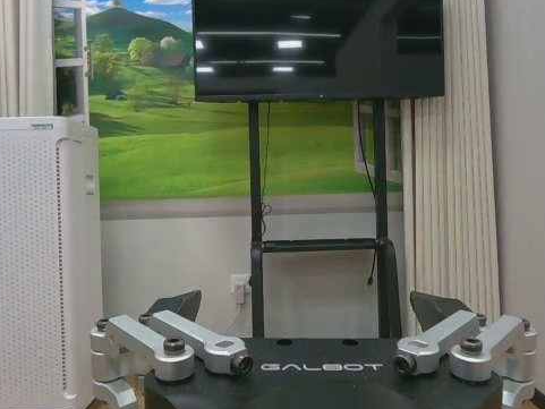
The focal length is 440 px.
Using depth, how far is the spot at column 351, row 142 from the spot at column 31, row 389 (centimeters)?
154.3 centimeters
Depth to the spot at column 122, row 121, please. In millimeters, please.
2005 millimeters
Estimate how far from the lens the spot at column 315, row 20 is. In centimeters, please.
171.6 centimeters
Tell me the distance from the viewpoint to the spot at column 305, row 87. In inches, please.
67.9 inches
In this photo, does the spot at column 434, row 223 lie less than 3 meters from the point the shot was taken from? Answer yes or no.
Yes
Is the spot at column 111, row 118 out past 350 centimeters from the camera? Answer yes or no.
No
